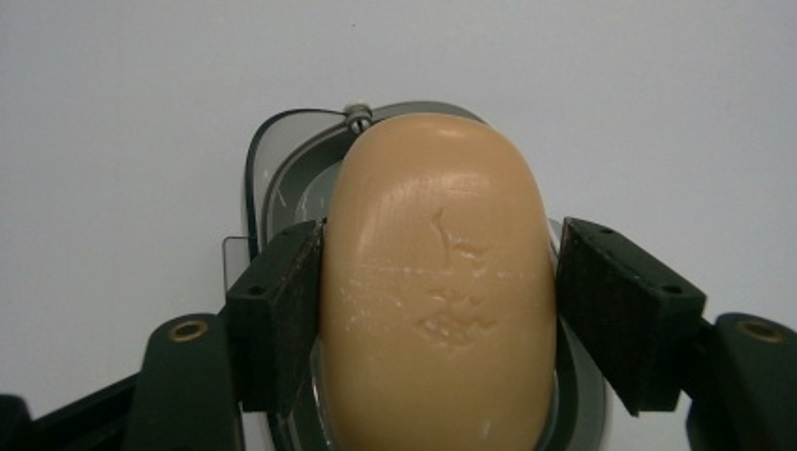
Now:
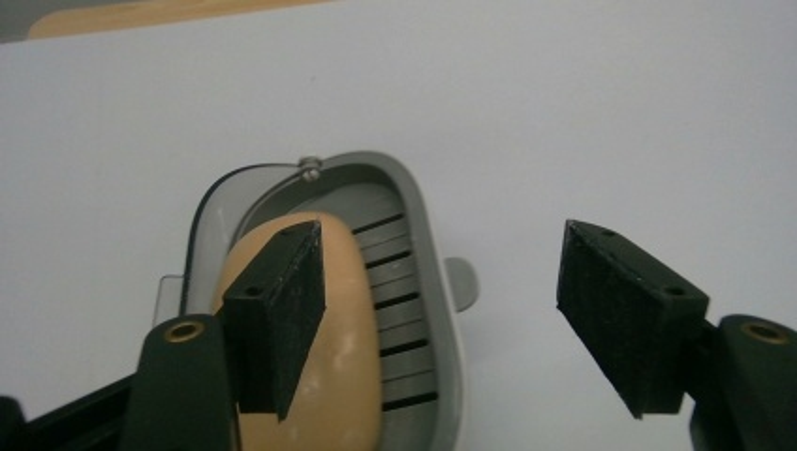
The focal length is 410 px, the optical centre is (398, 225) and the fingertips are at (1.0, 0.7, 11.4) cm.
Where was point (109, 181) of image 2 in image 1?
[133, 126]
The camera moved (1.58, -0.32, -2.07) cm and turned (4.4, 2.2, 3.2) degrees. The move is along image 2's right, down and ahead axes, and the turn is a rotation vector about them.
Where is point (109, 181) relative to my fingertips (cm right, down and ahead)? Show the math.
Match in image 1: (133, 126)
Lens distortion: small
Corrected for the turn = (133, 126) rotated by (-4.4, -2.2, -3.2) degrees = (110, 172)
Shift in y = 172 − 181 = -9 px, too small to triangulate
Estimated depth ≈ 22.0 cm
Right of the camera ≈ -15.7 cm
Down from the camera ≈ -2.4 cm
From the fingertips = (right, down, depth) − fingertips = (-15.7, -2.4, 22.0) − (1.0, 0.7, 11.4) = (-16.7, -3.1, 10.6) cm
Would the fingertips close on that exact spot? no
